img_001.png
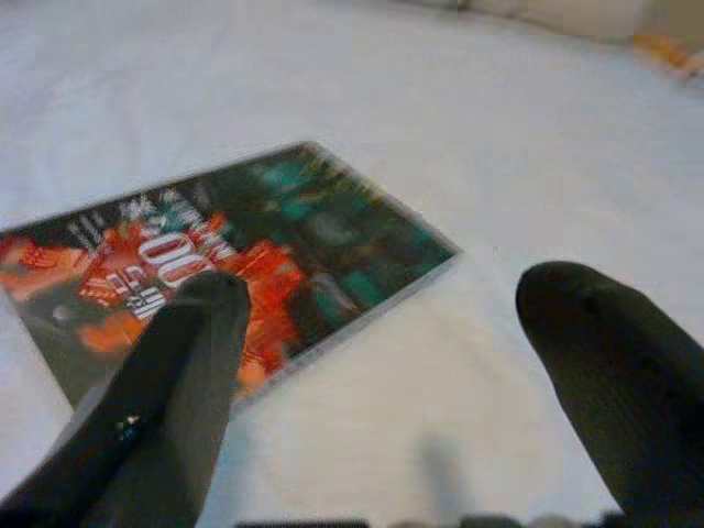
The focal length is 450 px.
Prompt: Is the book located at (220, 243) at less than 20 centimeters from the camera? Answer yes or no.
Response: no

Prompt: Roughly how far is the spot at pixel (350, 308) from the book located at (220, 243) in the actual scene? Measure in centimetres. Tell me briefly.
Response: approx 7.6 centimeters

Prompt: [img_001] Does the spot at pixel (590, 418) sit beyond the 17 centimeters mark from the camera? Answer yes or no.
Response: no

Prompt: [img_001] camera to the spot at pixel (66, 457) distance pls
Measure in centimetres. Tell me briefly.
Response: It's roughly 5.3 centimeters from the lens.

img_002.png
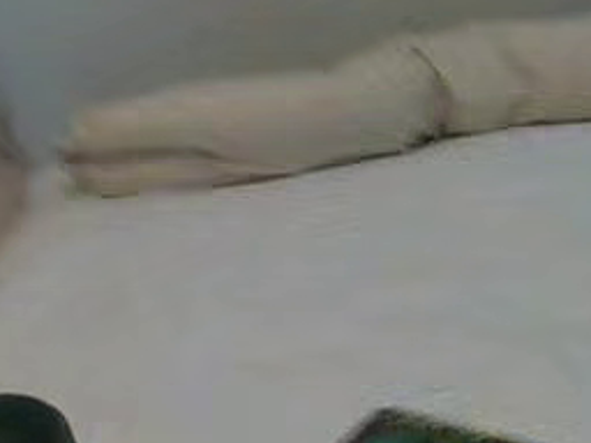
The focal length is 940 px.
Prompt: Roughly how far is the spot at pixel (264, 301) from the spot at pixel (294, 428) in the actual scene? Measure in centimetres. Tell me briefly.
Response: My estimate is 23.2 centimeters.

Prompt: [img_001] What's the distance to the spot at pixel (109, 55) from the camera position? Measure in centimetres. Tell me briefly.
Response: It's 44.3 centimeters away.

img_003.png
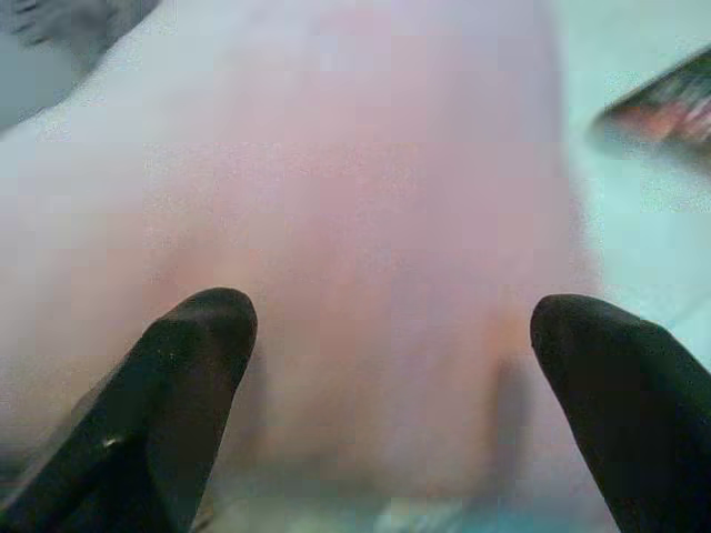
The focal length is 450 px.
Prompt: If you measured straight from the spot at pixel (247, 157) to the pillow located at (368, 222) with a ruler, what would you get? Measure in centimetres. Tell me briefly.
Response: approx 4.0 centimeters

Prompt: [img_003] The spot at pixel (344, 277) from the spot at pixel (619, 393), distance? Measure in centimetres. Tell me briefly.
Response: About 7.0 centimeters apart.

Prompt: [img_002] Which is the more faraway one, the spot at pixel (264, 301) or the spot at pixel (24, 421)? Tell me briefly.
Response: The spot at pixel (264, 301) is deeper.

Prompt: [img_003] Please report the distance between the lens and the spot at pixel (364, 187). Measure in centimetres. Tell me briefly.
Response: The spot at pixel (364, 187) sits about 13.5 centimeters away.

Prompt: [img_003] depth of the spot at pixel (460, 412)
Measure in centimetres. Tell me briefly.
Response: It's roughly 12.1 centimeters from the lens.

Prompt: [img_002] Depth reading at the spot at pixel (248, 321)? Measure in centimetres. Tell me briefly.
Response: Its depth is about 81.9 centimeters.

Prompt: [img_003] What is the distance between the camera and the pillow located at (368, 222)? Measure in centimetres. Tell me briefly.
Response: Close to 13.1 centimeters.

